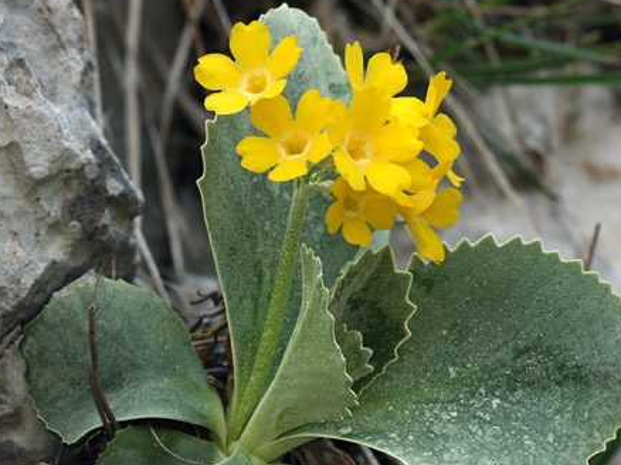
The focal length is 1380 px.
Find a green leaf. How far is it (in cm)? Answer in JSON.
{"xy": [265, 202], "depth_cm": 28.0}
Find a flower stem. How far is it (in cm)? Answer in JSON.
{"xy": [272, 316], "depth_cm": 25.9}
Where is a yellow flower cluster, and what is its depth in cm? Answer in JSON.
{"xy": [343, 135], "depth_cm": 23.4}
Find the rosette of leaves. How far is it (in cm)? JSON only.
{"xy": [335, 376], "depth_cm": 24.5}
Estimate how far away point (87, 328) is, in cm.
26.7
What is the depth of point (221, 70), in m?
0.241
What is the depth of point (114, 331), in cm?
26.8
